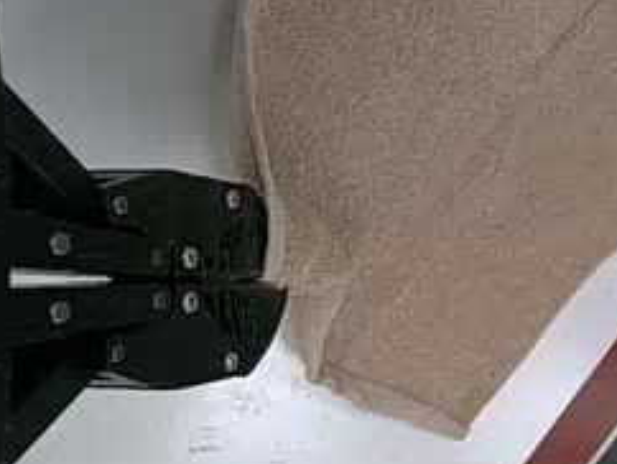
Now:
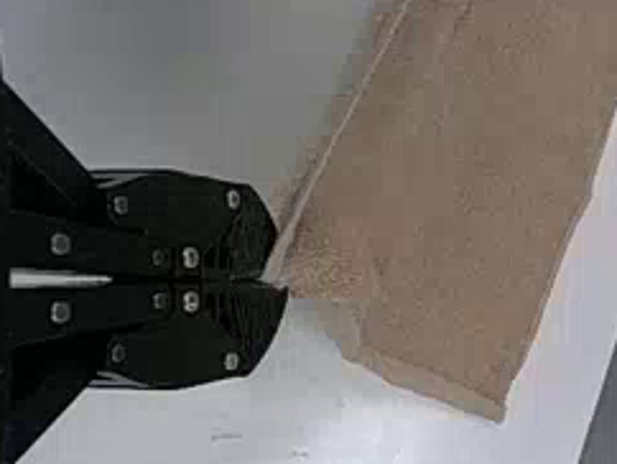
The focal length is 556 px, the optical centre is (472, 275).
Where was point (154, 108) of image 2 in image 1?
[186, 110]
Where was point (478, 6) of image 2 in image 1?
[602, 17]
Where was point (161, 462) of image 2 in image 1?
out of view
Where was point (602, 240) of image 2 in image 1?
out of view
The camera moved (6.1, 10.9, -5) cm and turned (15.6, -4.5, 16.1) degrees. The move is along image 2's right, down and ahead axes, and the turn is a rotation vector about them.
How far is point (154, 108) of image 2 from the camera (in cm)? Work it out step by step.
Same point in image 1: (186, 110)
Lens distortion: small
With the camera's turn undone = (186, 110) rotated by (-15.6, 4.5, -16.1) degrees = (233, 341)
Parallax in y = 341 - 108 = 233 px
Pixels from centre = 341 - 275 = 66 px
Depth = (focal length * move down - pixels from centre * move ahead) / parallax = (556 * 10.9 - 66 * (-5)) / 233 = (6060.4 - (-330)) / 233 = 6390.4 / 233 = 27.4 cm
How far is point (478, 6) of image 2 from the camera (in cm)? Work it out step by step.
Same point in image 1: (602, 17)
Lens distortion: small
With the camera's turn undone = (602, 17) rotated by (-15.6, 4.5, -16.1) degrees = (583, 151)
Parallax in y = 151 - 6 = 145 px
Pixels from centre = 151 - 275 = -124 px
Depth = (focal length * move down - pixels from centre * move ahead) / parallax = (556 * 10.9 - (-124) * (-5)) / 145 = (6060.4 - 620) / 145 = 5440.4 / 145 = 37.5 cm
